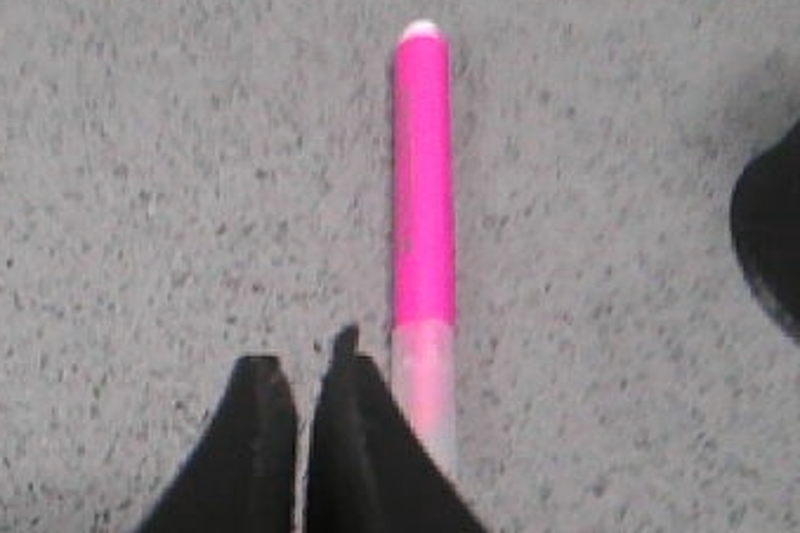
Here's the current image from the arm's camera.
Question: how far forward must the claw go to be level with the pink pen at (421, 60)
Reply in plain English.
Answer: Ignoring sideways offset, the pink pen at (421, 60) is ahead of the fingertips along the tool axis by 0.214 m.

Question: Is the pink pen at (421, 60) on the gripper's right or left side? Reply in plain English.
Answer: Compared with the jaws, the pink pen at (421, 60) is off to the right.

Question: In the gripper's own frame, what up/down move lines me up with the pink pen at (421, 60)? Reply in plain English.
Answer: The up/down move of the end effector in its own frame that lines it up with the pink pen at (421, 60) is 0.030 m down.

